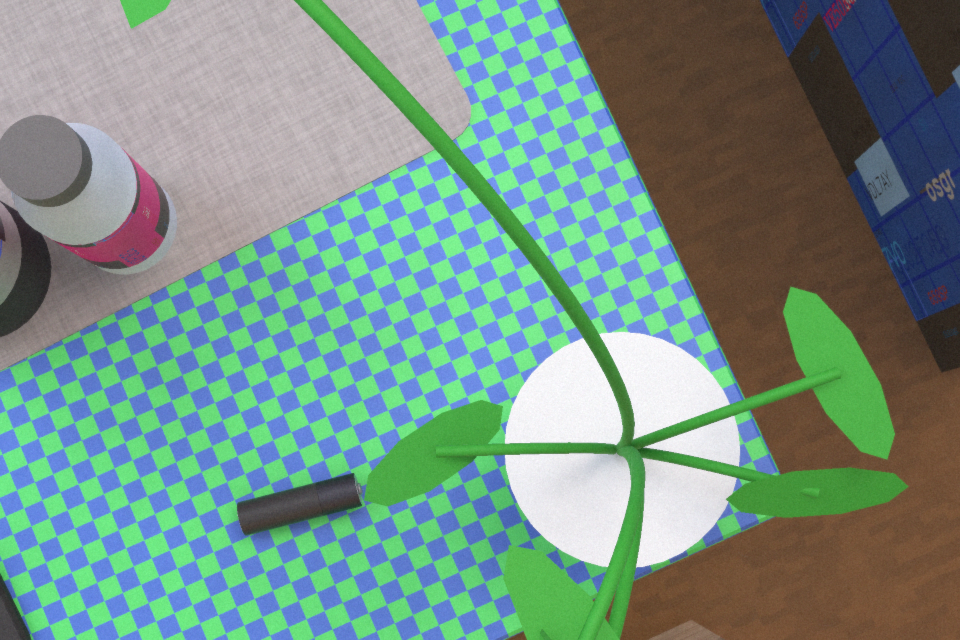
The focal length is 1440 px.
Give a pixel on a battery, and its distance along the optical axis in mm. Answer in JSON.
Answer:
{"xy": [299, 504], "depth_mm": 590}

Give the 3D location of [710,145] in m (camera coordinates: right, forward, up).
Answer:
(0.221, 1.378, 0.167)

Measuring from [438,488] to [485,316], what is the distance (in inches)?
2.97

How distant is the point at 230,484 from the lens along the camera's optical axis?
1.985ft

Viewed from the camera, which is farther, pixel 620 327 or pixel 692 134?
pixel 692 134

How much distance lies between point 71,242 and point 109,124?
101 mm

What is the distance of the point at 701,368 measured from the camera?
1.746 ft

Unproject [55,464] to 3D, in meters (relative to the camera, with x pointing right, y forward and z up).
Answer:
(-0.179, 0.606, -0.061)

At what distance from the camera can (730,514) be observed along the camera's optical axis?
23.73 inches

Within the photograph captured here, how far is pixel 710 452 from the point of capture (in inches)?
20.80

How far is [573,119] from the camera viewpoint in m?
0.624

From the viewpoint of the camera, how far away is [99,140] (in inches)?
20.72

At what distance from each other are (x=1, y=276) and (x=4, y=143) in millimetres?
77

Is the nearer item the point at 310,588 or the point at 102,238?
the point at 102,238

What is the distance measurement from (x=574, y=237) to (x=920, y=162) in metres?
0.657

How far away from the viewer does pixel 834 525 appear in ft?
4.373

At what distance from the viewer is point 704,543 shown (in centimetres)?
60.1

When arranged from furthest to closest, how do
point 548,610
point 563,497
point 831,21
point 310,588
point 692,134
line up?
point 692,134
point 831,21
point 310,588
point 563,497
point 548,610
